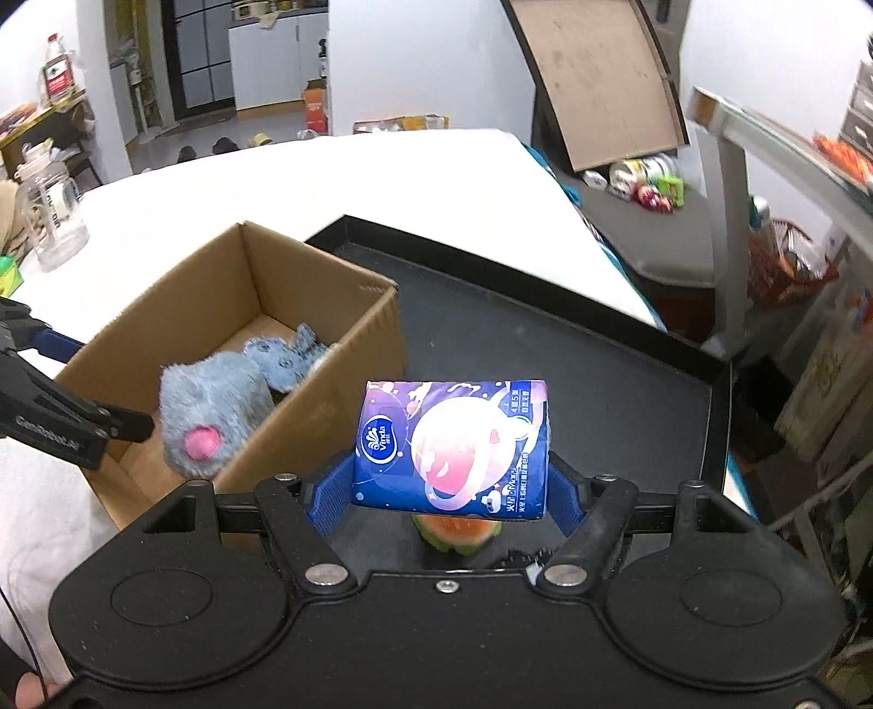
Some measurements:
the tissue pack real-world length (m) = 0.06
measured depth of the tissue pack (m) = 0.13
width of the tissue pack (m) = 0.04
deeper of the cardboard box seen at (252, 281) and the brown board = brown board
